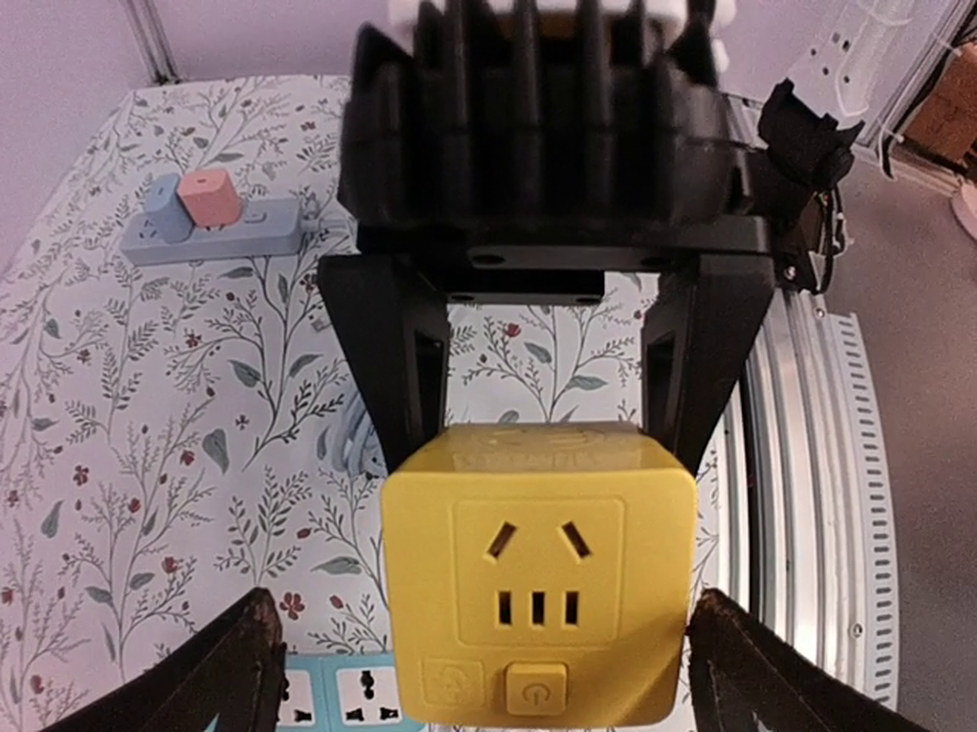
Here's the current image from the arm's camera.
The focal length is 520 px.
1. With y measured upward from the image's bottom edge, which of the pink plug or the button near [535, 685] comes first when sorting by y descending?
The pink plug.
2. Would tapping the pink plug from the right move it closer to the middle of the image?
No.
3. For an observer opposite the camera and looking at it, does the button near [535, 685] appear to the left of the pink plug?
Yes.
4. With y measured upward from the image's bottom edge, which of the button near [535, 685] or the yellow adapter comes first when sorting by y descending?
The yellow adapter.
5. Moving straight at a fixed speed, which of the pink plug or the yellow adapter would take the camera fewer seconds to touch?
The yellow adapter.
